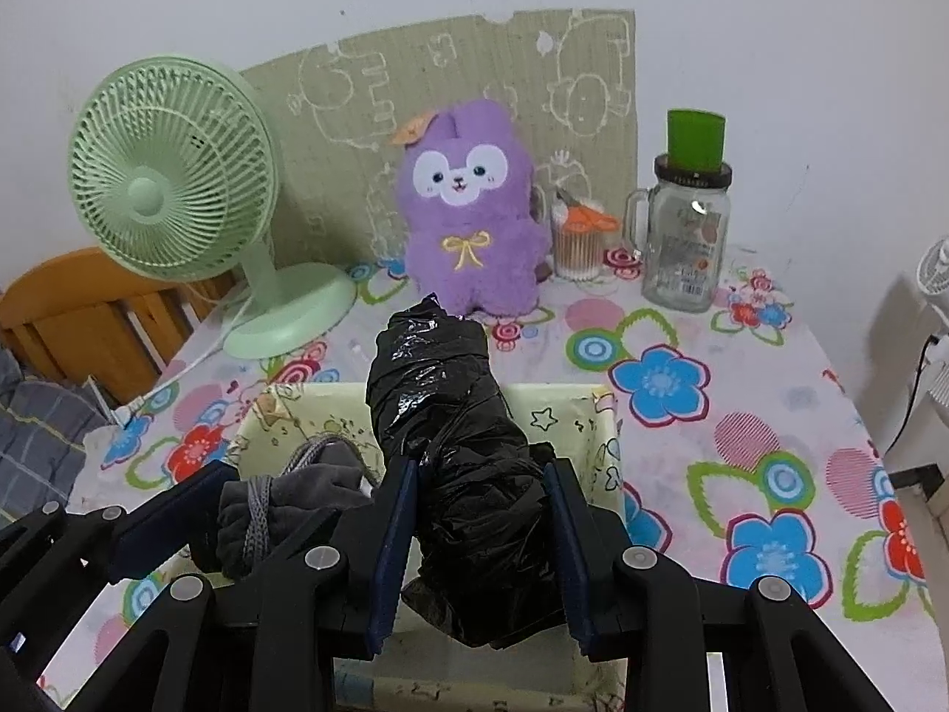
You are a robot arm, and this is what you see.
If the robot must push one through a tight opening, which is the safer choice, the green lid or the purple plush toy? the green lid
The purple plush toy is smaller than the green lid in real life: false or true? false
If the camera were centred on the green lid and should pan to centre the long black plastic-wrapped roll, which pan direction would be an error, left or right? right
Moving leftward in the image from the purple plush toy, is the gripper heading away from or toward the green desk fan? toward
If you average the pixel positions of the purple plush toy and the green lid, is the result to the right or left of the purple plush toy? right
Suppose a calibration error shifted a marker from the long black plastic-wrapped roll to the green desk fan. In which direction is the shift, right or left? left
